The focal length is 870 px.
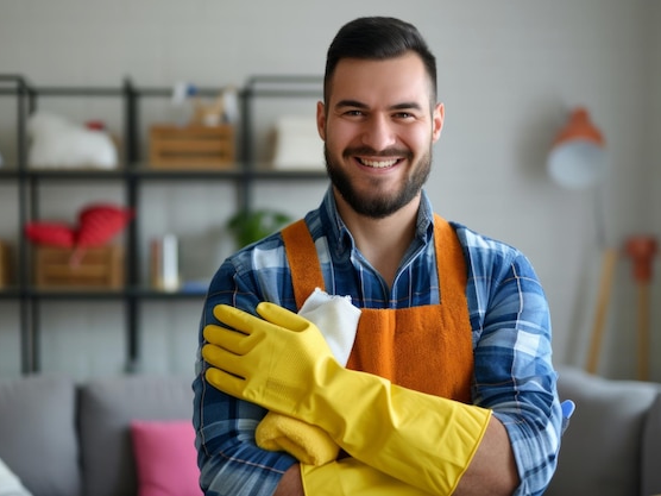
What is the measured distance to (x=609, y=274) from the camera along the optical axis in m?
4.22

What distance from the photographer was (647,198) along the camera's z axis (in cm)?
437

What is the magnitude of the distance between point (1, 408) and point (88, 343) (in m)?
1.19

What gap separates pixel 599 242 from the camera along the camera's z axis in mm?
4346

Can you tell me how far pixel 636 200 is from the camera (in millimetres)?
4366

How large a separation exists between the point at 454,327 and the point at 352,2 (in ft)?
10.7

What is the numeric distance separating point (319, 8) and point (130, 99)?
1.00 metres

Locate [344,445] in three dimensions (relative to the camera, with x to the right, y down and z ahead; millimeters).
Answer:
(18, 256, 1132)

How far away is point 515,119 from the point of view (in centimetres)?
431

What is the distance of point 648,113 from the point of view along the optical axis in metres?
4.35

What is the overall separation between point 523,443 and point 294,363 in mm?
324

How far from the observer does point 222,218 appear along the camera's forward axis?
166 inches

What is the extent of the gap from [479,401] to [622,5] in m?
3.64

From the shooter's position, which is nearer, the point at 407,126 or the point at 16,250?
the point at 407,126

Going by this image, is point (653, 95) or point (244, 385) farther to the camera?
point (653, 95)

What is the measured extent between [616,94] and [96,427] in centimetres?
295

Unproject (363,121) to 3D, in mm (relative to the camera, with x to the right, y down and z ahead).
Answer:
(47, -180, 1248)

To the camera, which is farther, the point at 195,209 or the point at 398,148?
the point at 195,209

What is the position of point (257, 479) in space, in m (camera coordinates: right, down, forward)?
(-0.09, 0.30, 1.13)

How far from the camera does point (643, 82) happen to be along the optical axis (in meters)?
4.35

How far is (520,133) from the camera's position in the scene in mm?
4309
